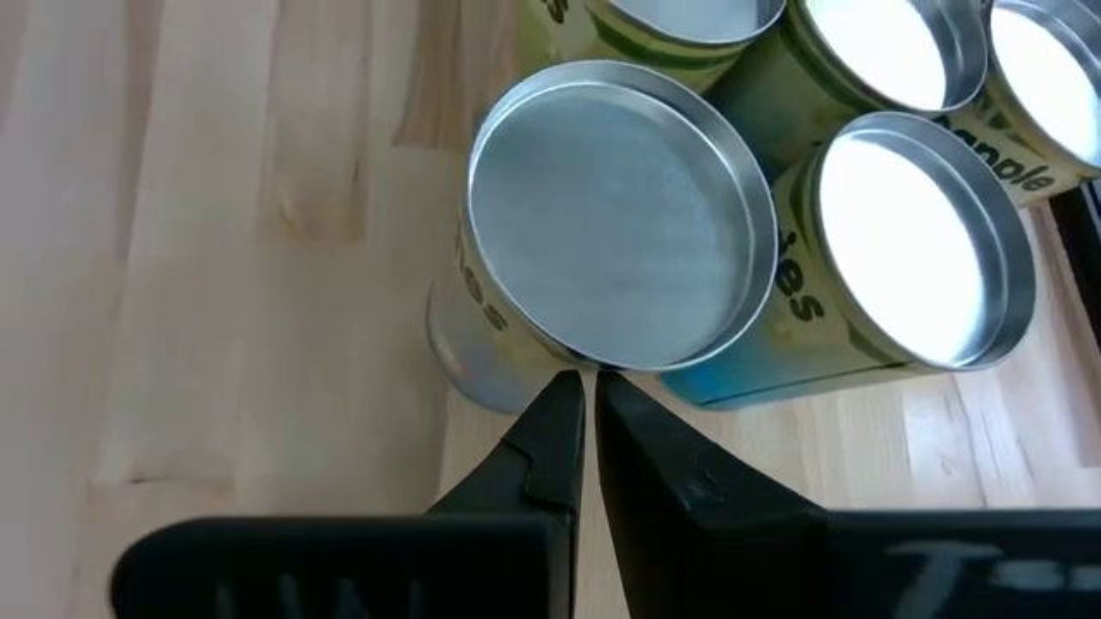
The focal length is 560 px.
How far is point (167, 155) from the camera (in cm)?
22.2
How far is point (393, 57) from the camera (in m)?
0.262
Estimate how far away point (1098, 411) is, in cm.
32.8
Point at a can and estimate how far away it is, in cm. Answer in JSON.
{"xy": [904, 300], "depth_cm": 12.8}
